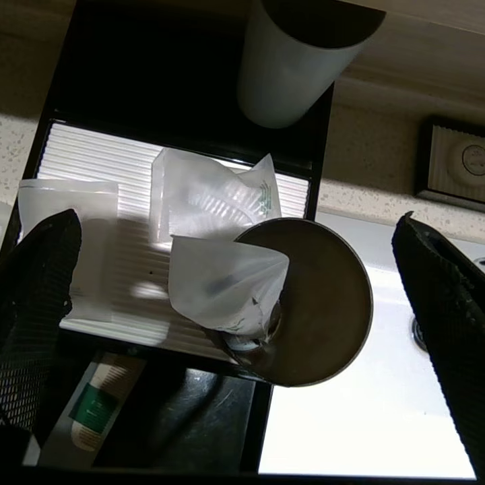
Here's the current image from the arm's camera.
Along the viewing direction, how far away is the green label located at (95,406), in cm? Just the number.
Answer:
33.3
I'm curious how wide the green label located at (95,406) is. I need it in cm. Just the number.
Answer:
2.8
